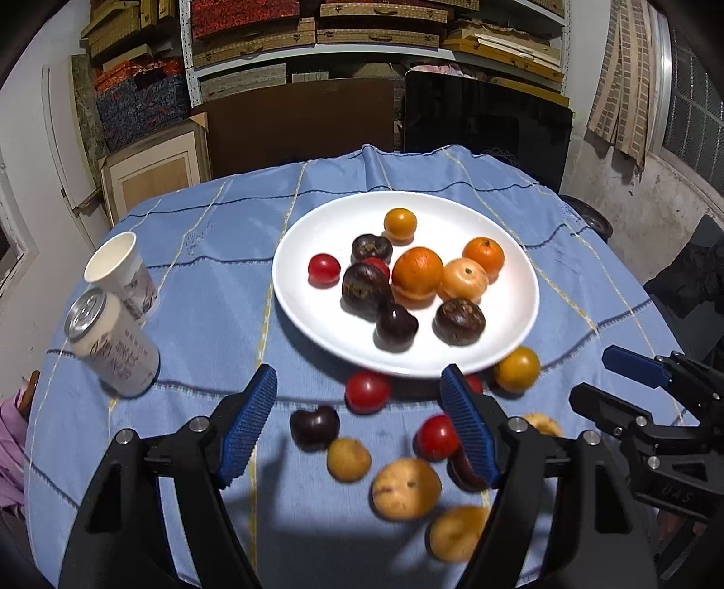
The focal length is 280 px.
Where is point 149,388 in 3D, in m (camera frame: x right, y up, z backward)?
(-0.190, -0.082, -0.192)

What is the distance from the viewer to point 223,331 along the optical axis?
0.772ft

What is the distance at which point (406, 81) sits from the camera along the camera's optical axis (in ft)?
2.83

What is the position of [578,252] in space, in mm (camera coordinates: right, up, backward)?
(318, 67, -304)

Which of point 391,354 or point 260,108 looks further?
point 260,108

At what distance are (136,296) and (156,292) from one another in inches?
1.48

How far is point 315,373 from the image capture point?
20.8 cm

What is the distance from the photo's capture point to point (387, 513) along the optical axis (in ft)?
0.40

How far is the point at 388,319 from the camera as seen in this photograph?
0.20 meters

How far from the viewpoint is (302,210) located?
1.246 feet

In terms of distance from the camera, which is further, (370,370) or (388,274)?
(388,274)

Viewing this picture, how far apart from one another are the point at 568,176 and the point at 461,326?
5.575 feet

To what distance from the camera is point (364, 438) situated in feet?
0.57

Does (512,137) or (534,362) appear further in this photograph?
(512,137)

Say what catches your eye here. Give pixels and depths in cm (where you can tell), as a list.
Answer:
- white plate (312, 317)
- loose tomato (368, 391): 17.6 cm
- dark fruit (463, 471): 14.2 cm
- tan fruit (406, 488): 12.6 cm

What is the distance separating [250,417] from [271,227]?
1.015 feet

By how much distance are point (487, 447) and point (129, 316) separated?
256mm

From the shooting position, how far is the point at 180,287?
277mm
